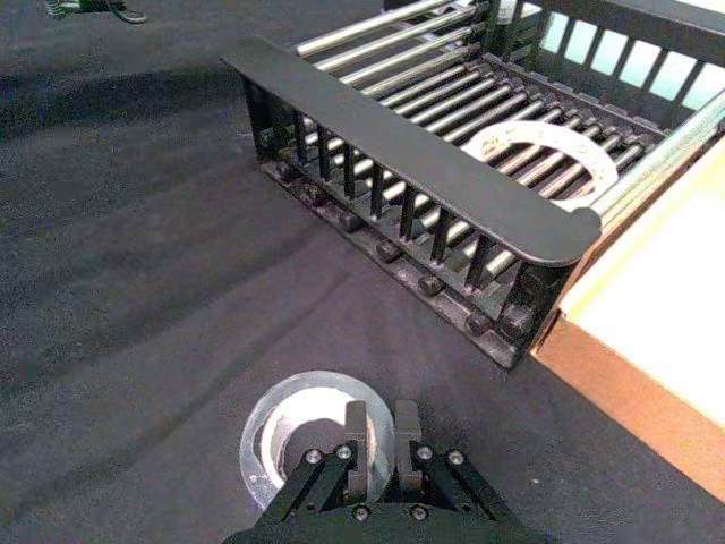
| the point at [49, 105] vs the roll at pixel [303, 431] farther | The point at [49, 105] |
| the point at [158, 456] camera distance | 7.3 inches |
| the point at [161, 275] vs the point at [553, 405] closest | The point at [553, 405] |
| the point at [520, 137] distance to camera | 12.2 inches |
